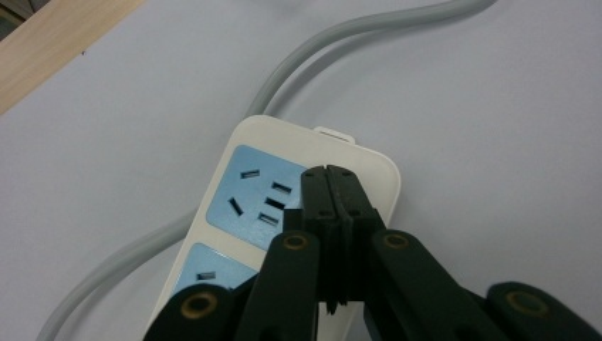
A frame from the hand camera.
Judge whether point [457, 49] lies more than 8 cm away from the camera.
Yes
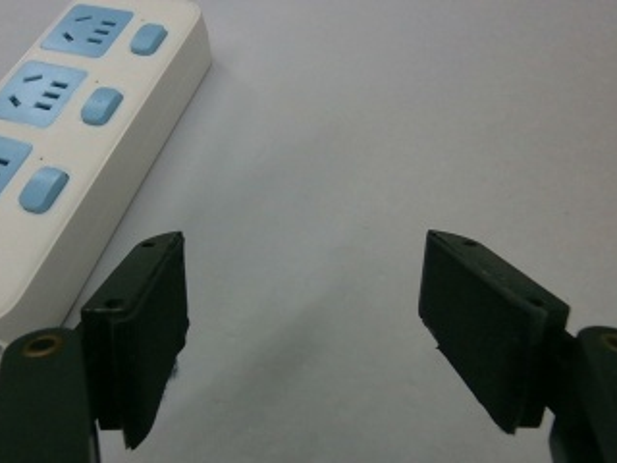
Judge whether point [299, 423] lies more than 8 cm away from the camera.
Yes
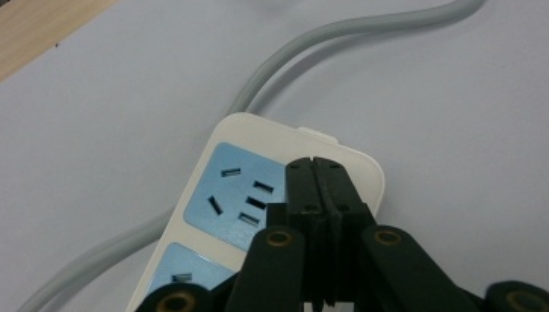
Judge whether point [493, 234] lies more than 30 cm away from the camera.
No
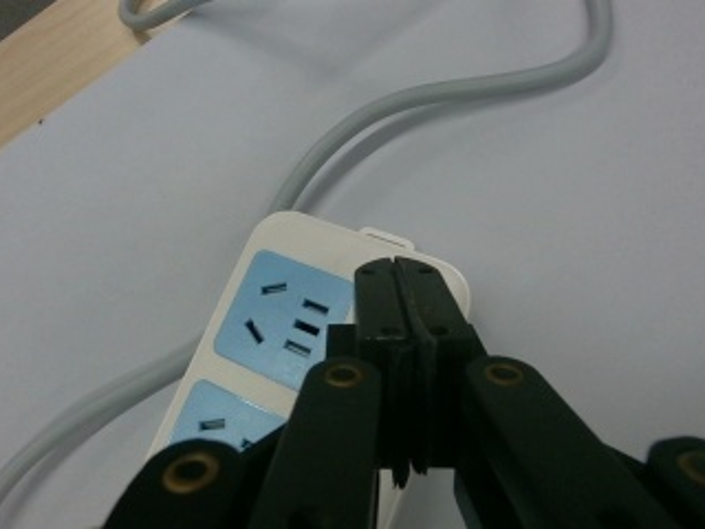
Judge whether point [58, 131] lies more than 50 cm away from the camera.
No
